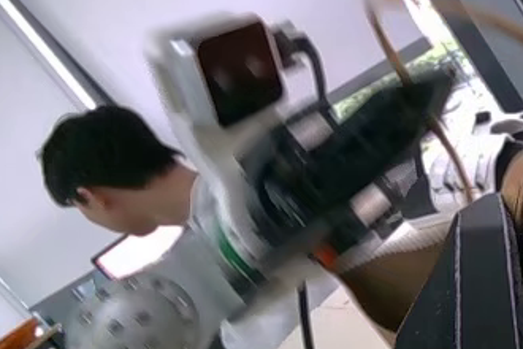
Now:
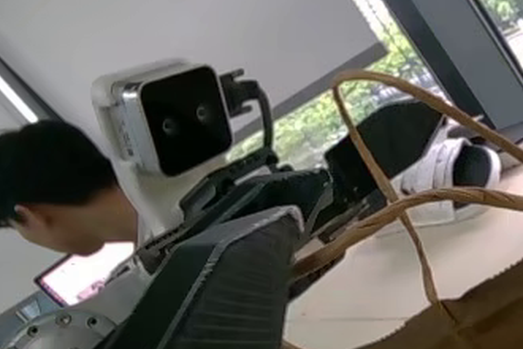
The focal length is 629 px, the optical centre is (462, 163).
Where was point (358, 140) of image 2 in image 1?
moved
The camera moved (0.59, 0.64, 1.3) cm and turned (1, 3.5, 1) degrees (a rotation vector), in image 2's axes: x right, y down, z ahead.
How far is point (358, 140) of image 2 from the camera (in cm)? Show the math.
In image 1: it moved, so can't triangulate
Depth by eye ≈ 27.2 cm
